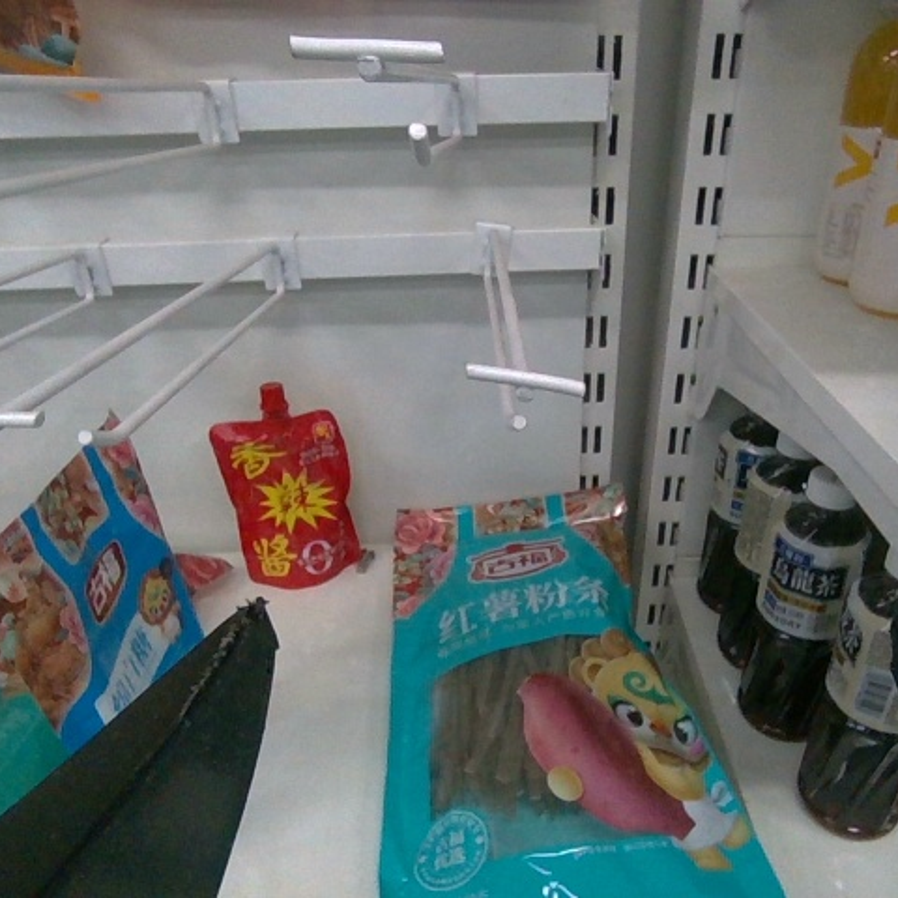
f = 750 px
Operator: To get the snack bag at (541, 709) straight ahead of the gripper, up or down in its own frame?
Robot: down
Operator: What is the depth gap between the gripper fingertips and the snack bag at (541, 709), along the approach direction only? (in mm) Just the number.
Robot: 232
